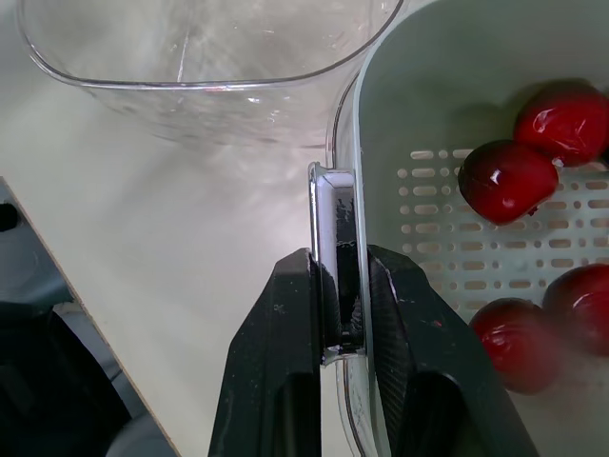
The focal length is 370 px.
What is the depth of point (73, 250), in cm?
22.4
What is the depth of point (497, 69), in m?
0.115
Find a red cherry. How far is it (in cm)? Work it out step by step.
Position in the image: (506, 178)
Opposite edges: (473, 208), (536, 151)
Apparent span = sqrt((536 - 473)**2 + (208 - 151)**2) = 85 px
Actual span ~ 2.8 cm
Distance from the camera = focal length * actual span / apparent span = 370 * 2.8 / 85 = 12.2 cm
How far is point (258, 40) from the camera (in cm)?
21.6
